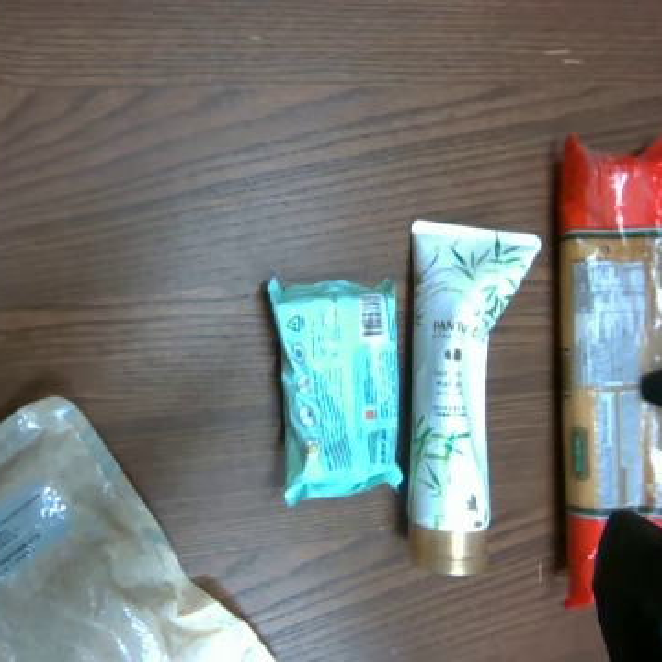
In the gripper's forward direction, the gap from the tips to the tube at pixel <473, 260> measures 271 mm.
Relative to the gripper, the green packet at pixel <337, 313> is on the right.
For the fingertips to be even with the green packet, the arm must advance 246 mm.
